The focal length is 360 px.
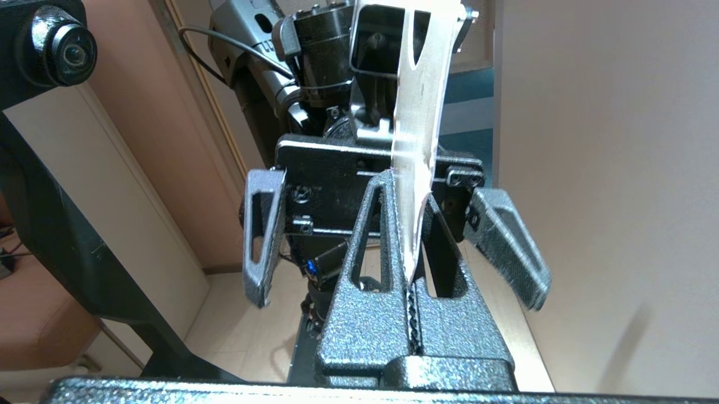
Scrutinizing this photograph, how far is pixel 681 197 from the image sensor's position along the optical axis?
401 mm

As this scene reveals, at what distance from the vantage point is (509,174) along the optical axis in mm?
1048

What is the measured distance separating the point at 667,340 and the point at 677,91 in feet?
1.034

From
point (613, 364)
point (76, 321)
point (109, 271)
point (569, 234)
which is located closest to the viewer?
point (109, 271)

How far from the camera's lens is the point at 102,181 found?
119.1 cm

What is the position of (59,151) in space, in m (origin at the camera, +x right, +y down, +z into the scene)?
(-0.915, -0.164, 1.081)

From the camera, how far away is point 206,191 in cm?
140.8

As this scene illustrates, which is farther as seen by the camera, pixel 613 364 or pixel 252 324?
pixel 252 324

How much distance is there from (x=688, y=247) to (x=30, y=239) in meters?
0.572

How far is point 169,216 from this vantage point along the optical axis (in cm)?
143.6

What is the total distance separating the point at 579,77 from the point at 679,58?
8.17 inches

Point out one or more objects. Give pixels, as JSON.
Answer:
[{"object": "card", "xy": [418, 113]}]

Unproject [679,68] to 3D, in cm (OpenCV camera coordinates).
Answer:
(33.4, -14.5, 37.4)

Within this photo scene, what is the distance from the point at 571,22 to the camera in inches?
22.16

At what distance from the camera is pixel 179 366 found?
0.221 metres

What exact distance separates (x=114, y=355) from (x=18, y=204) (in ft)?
4.249

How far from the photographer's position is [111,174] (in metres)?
1.227

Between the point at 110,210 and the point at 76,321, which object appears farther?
the point at 110,210
